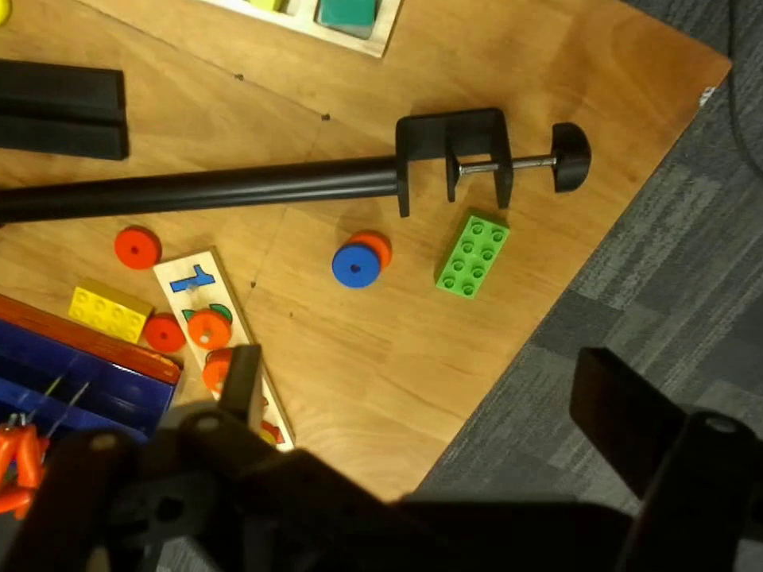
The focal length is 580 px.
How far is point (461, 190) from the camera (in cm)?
43.5
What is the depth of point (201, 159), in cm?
44.1
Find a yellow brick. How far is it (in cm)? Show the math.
Pixel: (105, 308)
Opposite edges: (73, 295), (144, 325)
Size in pixels = √((144 − 73)² + (325 − 295)²) = 77 px
Real size ≈ 6.5 cm
Distance = focal length × real size ÷ size in pixels = 580 × 6.5 ÷ 77 = 49.0 cm
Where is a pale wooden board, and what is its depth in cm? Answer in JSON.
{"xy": [172, 271], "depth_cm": 48.2}
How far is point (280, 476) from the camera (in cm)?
9.1
